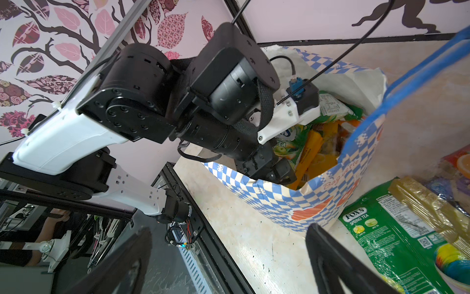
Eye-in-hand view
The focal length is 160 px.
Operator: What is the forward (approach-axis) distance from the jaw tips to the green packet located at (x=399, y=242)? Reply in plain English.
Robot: Moving straight along its axis, the tool tip reaches the level of the green packet located at (x=399, y=242) after 4.4 in.
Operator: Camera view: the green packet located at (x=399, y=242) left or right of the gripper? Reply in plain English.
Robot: To bring the tool in line with the green packet located at (x=399, y=242), nudge it right.
